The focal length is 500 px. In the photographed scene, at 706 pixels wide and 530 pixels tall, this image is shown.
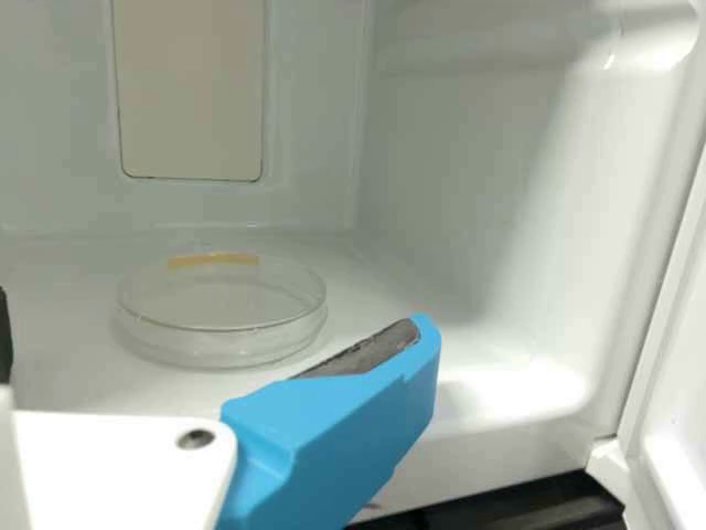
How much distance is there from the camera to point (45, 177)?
0.34 metres

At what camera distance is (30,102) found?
327 mm

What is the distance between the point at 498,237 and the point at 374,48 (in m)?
0.20

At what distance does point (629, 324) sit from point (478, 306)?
0.08 meters

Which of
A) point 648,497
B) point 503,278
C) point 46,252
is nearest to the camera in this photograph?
point 648,497

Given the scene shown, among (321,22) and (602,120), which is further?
(321,22)

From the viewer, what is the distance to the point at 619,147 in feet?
0.56

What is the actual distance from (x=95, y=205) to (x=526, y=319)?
30.4 cm

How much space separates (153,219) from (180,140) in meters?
0.06

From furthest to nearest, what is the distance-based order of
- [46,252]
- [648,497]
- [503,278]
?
[46,252], [503,278], [648,497]

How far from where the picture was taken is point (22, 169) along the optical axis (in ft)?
1.11

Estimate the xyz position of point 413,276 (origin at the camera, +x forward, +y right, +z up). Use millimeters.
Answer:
(314, 38, -8)

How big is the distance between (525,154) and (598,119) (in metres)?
0.04

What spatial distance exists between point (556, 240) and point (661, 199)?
4.4 cm

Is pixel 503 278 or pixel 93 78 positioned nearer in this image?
pixel 503 278

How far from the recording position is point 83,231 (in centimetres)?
36.2

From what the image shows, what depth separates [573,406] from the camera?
180 mm

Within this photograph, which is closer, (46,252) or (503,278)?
(503,278)

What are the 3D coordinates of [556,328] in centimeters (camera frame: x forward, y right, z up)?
(19.9, 8.1, -2.6)

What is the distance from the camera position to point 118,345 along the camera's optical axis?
21.0cm

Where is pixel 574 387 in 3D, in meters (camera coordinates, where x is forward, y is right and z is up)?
(0.186, 0.082, -0.046)

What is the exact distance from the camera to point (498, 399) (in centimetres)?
18.1

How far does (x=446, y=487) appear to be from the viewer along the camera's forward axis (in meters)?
0.17
